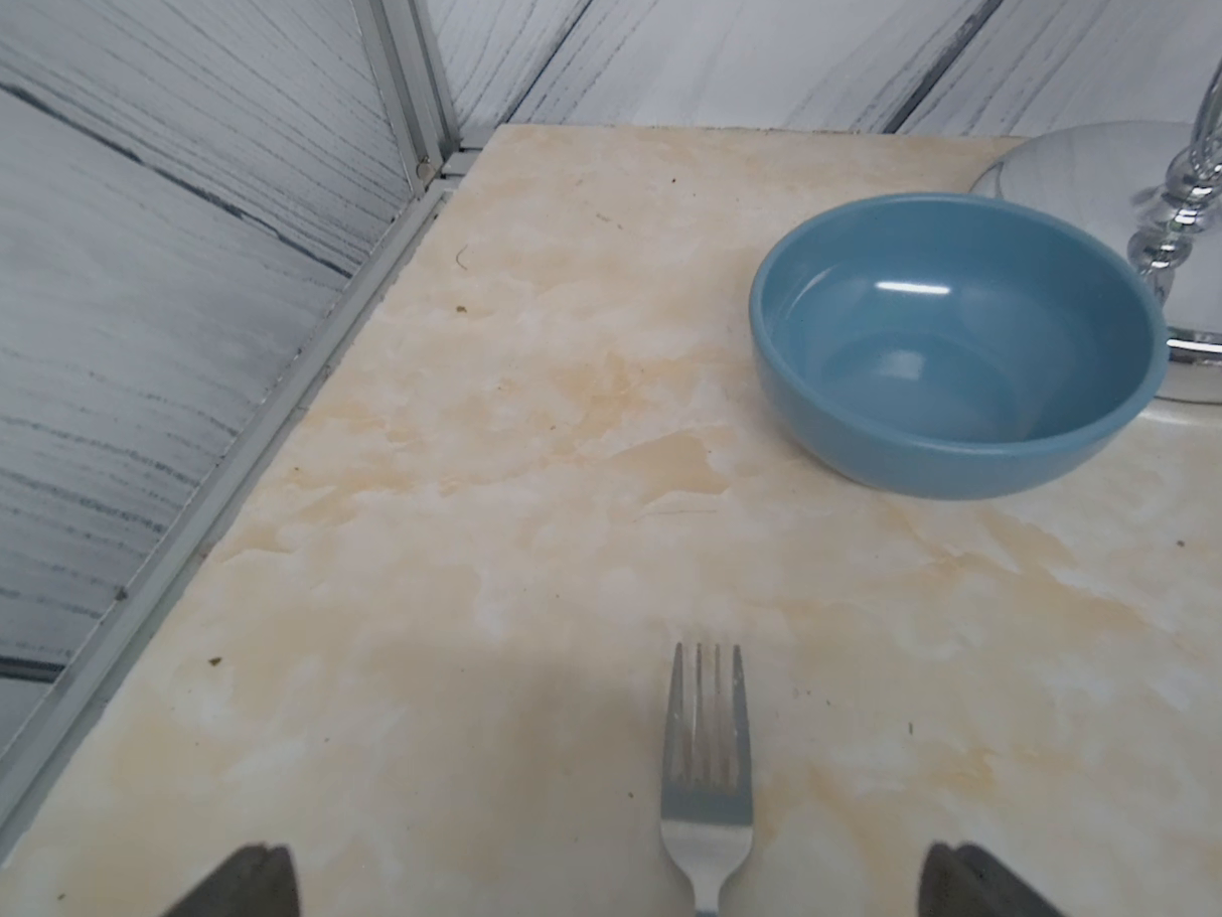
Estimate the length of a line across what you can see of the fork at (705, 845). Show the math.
Actual size ≈ 2.1 cm
Edges: (663, 845), (751, 845)
Apparent size = 751 - 663 = 88 px
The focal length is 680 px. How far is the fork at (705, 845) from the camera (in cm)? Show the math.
Distance from the camera = focal length × actual size / apparent size = 680 × 2.1 / 88 = 16.2 cm
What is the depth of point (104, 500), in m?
0.276
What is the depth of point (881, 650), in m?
0.192
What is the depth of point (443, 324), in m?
0.309
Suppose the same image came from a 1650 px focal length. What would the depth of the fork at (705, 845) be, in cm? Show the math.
Distance from the camera = focal length × actual size / apparent size = 1650 × 2.1 / 88 = 39.4 cm
